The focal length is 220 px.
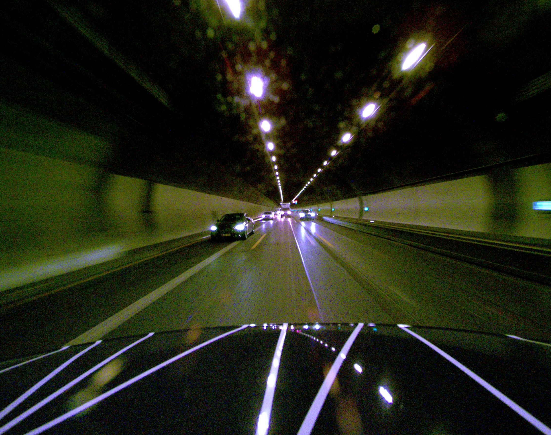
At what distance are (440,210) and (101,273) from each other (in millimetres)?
17771

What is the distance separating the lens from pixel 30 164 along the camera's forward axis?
18.0ft

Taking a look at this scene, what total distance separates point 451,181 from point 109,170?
1692cm

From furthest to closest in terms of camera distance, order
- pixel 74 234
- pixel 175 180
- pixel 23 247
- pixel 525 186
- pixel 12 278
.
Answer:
1. pixel 175 180
2. pixel 525 186
3. pixel 74 234
4. pixel 23 247
5. pixel 12 278

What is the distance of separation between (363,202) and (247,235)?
21.3m

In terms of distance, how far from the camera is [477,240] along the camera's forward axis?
9461 mm

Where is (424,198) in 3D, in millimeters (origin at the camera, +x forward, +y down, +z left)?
(15891, -1438, -11049)

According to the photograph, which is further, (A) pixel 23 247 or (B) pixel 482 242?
(B) pixel 482 242

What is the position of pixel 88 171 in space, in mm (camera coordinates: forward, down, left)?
(7000, -1398, 5614)

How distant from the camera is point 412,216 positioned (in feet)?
57.5

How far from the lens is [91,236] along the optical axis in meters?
7.17

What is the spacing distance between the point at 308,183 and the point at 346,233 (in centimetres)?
3854

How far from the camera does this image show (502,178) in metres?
9.79

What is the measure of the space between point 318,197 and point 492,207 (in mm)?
52009

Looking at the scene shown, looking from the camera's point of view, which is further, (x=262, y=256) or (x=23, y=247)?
(x=262, y=256)

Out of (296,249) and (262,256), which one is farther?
(296,249)

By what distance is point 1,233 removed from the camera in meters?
5.06

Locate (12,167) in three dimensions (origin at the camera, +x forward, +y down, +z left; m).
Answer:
(5.19, -1.11, 5.76)

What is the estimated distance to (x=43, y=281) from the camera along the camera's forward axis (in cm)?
556

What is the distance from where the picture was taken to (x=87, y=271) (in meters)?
6.70

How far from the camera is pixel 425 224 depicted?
15.7 meters

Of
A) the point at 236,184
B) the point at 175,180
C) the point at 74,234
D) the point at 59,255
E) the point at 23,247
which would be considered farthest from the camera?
the point at 236,184

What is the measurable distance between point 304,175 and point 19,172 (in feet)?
128
